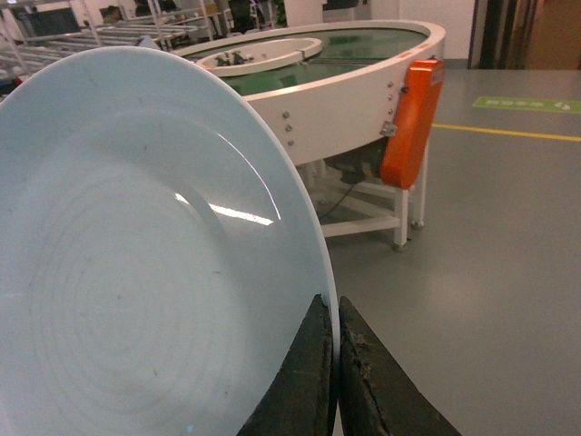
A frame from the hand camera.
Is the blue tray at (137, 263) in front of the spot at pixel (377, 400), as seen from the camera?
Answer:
no
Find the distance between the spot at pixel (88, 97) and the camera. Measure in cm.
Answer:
13.5 cm from the camera.
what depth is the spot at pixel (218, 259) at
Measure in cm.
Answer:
That's 12.4 cm.
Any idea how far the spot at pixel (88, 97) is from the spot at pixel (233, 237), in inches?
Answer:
~3.1 in
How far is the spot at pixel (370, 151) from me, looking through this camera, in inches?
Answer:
It's 51.3 in away.
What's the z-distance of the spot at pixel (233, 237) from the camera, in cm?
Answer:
Roughly 12.2 cm.
